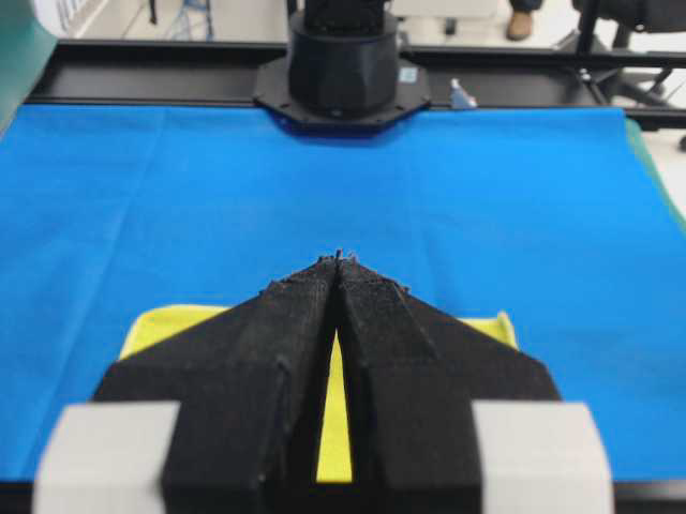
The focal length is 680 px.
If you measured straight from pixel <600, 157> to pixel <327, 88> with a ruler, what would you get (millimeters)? Approximately 303 mm.
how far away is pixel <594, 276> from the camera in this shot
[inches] Approximately 22 in.
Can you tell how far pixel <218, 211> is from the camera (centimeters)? Approximately 65 cm.
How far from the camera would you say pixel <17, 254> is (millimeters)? Approximately 586 mm.
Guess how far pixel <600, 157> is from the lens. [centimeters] Approximately 73 cm.
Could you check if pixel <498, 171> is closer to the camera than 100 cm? Yes.
